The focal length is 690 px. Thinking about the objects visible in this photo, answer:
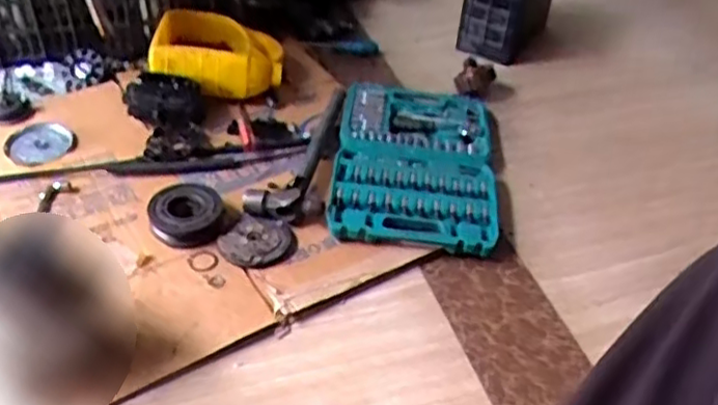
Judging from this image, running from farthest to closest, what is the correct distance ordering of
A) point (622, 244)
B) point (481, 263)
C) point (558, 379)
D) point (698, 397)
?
1. point (622, 244)
2. point (481, 263)
3. point (558, 379)
4. point (698, 397)

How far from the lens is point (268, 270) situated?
0.94m

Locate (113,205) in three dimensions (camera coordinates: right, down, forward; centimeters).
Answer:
(-36.1, 0.4, 102.0)

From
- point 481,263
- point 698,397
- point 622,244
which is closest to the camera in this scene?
point 698,397

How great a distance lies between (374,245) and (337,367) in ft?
0.64

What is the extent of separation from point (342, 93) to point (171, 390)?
57.6 centimetres

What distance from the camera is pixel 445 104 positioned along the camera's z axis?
3.833ft

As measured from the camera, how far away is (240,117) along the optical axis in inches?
45.08

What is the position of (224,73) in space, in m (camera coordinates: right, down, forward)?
(-0.221, -0.213, 1.140)

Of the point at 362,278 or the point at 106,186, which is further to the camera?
the point at 106,186

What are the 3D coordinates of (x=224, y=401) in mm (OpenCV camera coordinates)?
(-156, 231, 806)

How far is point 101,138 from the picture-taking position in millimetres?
1094

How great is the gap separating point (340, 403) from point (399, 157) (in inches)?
15.96

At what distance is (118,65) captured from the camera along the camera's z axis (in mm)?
1232

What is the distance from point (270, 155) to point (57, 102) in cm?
37.3

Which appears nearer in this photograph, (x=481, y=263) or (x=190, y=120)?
(x=481, y=263)

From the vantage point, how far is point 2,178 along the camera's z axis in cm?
105.6

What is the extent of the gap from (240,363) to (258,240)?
7.68 inches

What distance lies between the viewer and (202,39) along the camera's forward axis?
4.146 ft

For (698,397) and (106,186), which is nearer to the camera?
(698,397)

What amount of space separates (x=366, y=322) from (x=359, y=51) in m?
0.60

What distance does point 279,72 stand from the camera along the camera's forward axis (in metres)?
1.17

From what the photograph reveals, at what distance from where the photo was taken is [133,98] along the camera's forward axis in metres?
1.13
